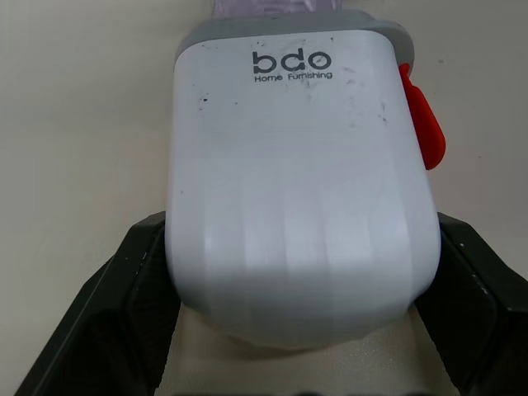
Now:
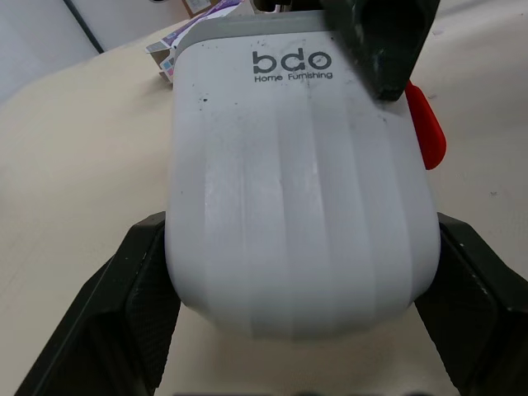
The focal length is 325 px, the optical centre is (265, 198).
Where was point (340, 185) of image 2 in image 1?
moved
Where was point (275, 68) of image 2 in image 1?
moved
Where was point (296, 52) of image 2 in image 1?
moved
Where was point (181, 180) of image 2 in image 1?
moved
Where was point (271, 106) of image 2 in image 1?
moved
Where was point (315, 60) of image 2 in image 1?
moved
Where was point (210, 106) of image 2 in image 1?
moved
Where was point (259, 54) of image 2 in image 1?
moved
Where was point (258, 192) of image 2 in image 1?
moved
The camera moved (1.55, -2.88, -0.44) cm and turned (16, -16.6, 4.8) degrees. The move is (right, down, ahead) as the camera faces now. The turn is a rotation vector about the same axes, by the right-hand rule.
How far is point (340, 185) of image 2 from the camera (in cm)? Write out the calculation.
Match in image 1: it moved, so can't triangulate
Depth by eye ≈ 6.5 cm
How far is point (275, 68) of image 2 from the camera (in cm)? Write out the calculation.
Match in image 1: it moved, so can't triangulate
Depth by eye ≈ 7.7 cm
